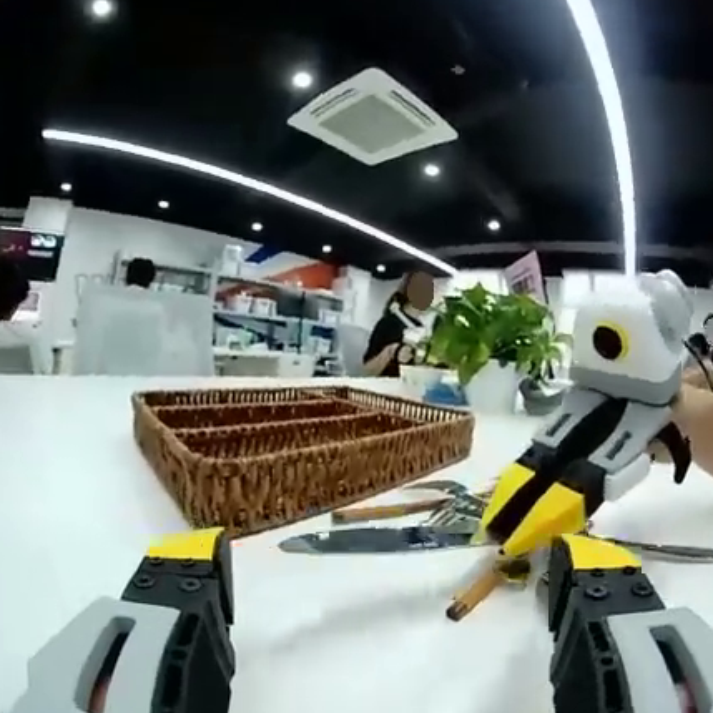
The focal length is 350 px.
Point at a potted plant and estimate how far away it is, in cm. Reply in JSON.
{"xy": [496, 338], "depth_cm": 78.4}
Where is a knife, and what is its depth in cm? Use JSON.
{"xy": [417, 537], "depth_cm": 20.8}
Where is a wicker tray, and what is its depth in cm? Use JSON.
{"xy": [251, 459], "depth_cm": 19.2}
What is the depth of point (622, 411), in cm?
19.6
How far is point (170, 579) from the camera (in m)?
0.065
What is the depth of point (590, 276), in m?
4.323
